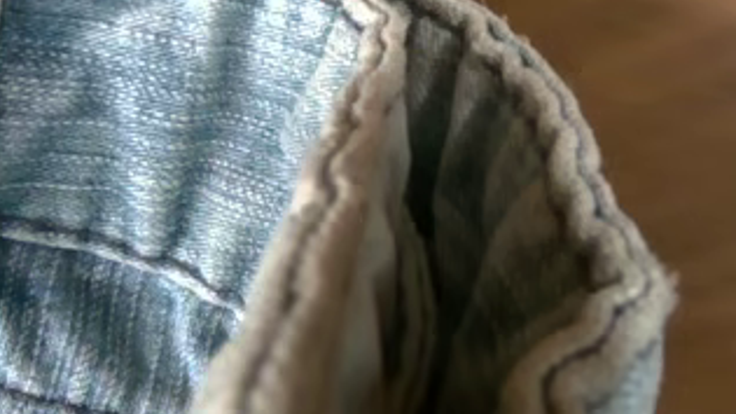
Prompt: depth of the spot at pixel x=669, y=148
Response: 96 mm

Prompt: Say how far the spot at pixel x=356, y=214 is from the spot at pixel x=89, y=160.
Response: 62 mm

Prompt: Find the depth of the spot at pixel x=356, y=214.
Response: 84 mm

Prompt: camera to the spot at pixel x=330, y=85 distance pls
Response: 109 mm

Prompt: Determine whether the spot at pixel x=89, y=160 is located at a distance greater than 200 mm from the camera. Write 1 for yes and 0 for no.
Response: 0

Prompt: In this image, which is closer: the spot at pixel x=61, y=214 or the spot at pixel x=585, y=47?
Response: the spot at pixel x=585, y=47

